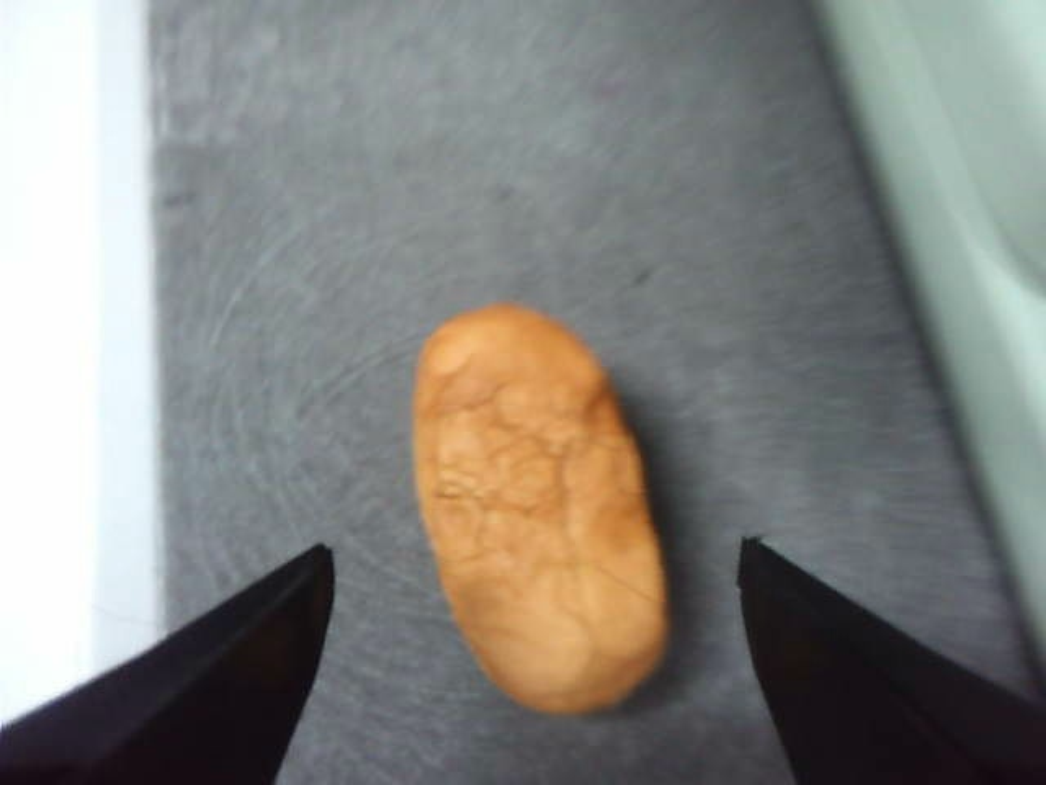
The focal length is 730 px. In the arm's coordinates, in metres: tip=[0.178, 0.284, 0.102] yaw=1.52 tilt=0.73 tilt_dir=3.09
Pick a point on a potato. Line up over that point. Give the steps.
Potato: pixel (540, 509)
Going straight down, the gripper lands at: (539, 585)
Error right in the image ≈ 0.000 m
Error up in the image ≈ 0.015 m
Image right, in the arm's axes = (cos(yaw), sin(yaw)) = (cos(1.52), sin(1.52)) = (0.051, 0.999)
Image up, in the arm's axes = (-sin(yaw), cos(yaw)) = (-0.999, 0.051)
Move = error right × image right + error up × image up = 0.000 × (0.051, 0.999) + 0.015 × (-0.999, 0.051) = (-0.015, 0.001) m
Goal = tip + move = (0.178, 0.284) + (-0.015, 0.001) = (0.163, 0.285) m
Length of the move = √((-0.015)² + 0.001²) = 0.015 m
Lined up to begin with (within 0.02 m)? 0.015 < 0.02, so yes
